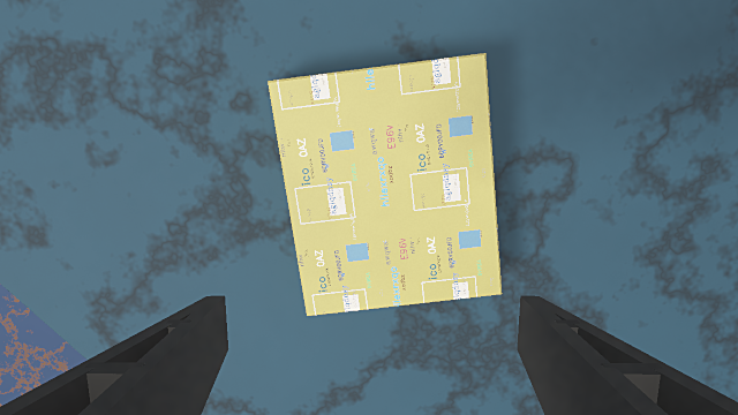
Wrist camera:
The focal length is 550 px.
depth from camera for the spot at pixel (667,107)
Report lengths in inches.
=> approx. 10.1 inches
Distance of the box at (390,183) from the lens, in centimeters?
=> approx. 23.9 centimeters
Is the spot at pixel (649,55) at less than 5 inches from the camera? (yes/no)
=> no
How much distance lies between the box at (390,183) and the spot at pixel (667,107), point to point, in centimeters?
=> approx. 13.8 centimeters
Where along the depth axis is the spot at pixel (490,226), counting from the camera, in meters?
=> approx. 0.244 meters
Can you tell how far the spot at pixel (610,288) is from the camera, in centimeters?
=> approx. 28.1 centimeters
